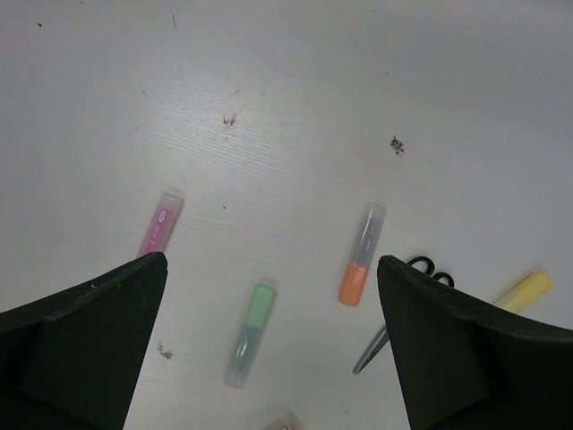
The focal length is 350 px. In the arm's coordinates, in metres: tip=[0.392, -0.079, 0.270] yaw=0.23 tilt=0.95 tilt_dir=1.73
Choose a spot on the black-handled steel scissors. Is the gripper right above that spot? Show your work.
Black-handled steel scissors: pixel (380, 339)
Spot straight below the gripper: (256, 249)
Gap right in the picture ≈ 0.143 m
Gap up in the picture ≈ -0.103 m
Picture right, in the arm's axes = (cos(yaw), sin(yaw)) = (cos(0.23), sin(0.23)) = (0.974, 0.228)
Picture up, in the arm's axes = (-sin(yaw), cos(yaw)) = (-0.228, 0.974)
Move = gap right * picture right + gap up * picture up = 0.143 * (0.974, 0.228) + (-0.103) * (-0.228, 0.974) = (0.163, -0.068) m
Goal = tip + move = (0.392, -0.079) + (0.163, -0.068) = (0.555, -0.147) m
Length of the move = sqrt(0.163^2 + (-0.068)^2) = 0.177 m
Lined up (within 0.02 m)? 0.177 >= 0.02, so no
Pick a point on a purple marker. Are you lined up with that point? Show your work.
Purple marker: pixel (170, 205)
Spot straight below the gripper: (256, 249)
Gap right in the picture ≈ -0.095 m
Gap up in the picture ≈ 0.048 m
Picture right, in the arm's axes = (cos(yaw), sin(yaw)) = (cos(0.23), sin(0.23)) = (0.974, 0.228)
Picture up, in the arm's axes = (-sin(yaw), cos(yaw)) = (-0.228, 0.974)
Move = gap right * picture right + gap up * picture up = -0.095 * (0.974, 0.228) + 0.048 * (-0.228, 0.974) = (-0.103, 0.025) m
Goal = tip + move = (0.392, -0.079) + (-0.103, 0.025) = (0.289, -0.054) m
Length of the move = sqrt((-0.103)^2 + 0.025^2) = 0.106 m
Lined up (within 0.02 m)? 0.106 >= 0.02, so no
